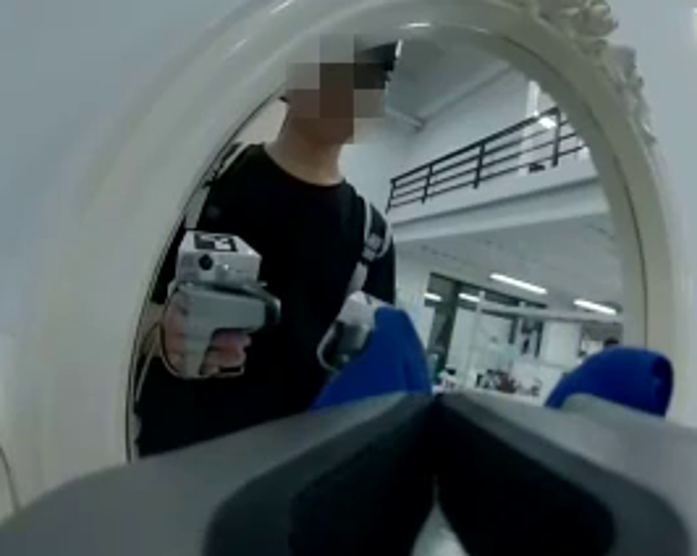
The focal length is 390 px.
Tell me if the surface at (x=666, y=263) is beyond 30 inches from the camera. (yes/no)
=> no
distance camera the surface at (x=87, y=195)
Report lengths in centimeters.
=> approximately 18.7 centimeters
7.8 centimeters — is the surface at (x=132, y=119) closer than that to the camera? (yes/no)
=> no
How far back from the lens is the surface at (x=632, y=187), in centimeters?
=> approximately 34.8 centimeters
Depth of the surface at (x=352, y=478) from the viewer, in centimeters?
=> approximately 8.1 centimeters
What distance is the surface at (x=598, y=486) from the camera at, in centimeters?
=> approximately 5.8 centimeters
